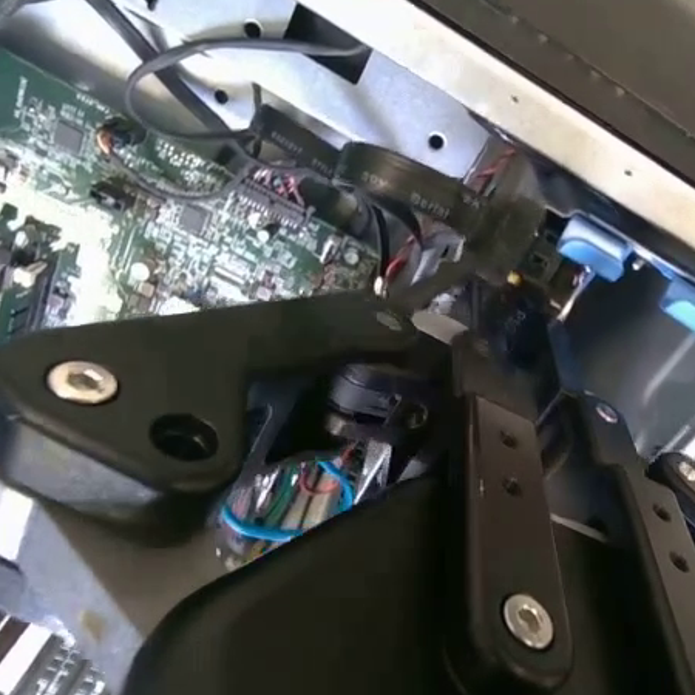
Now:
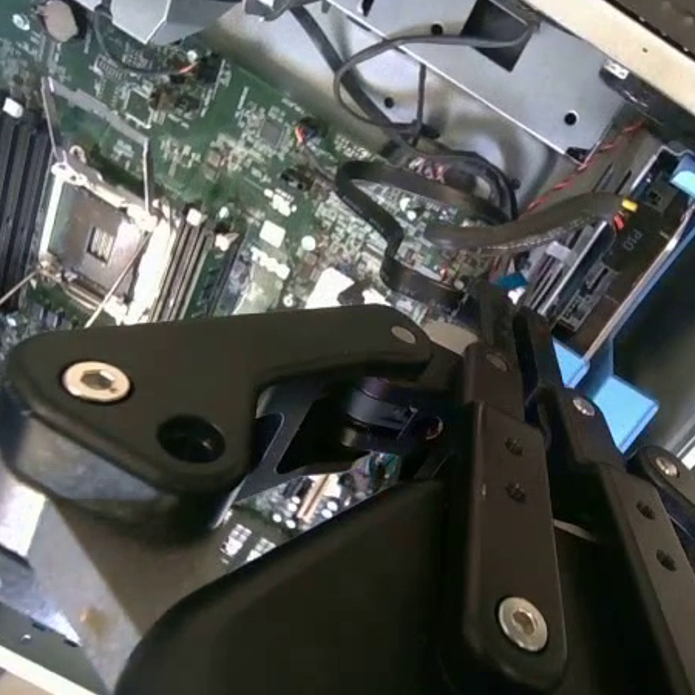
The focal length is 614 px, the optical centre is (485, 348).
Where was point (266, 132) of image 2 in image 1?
[62, 136]
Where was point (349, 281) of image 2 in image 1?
hidden
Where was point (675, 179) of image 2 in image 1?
[565, 249]
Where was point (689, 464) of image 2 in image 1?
hidden
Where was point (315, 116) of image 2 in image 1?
[125, 117]
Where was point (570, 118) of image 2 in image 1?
[436, 140]
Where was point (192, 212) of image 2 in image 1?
out of view
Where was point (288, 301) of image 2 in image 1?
hidden
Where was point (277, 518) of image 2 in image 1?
hidden
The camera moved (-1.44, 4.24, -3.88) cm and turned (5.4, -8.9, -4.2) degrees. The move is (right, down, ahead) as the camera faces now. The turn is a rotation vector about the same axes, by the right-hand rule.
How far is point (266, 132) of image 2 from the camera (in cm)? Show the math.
Match in image 1: (62, 136)
Lens distortion: small
Without the rotation = (62, 136) rotated by (-5.4, 8.9, 4.2) degrees = (211, 190)
Disparity in y = 190 − 132 = 58 px
Pixels from centre = 190 − 348 = -158 px
Depth = (focal length × move down − pixels from centre × move ahead) ÷ disparity = (614 × 4.24 − (-158) × (-3.88)) ÷ 58 = (2603.36 − 613.04) ÷ 58 = 1990.32 ÷ 58 = 34.3 cm
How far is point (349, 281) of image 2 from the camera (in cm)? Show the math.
Match in image 1: hidden, so can't triangulate
Depth ≈ 36.3 cm
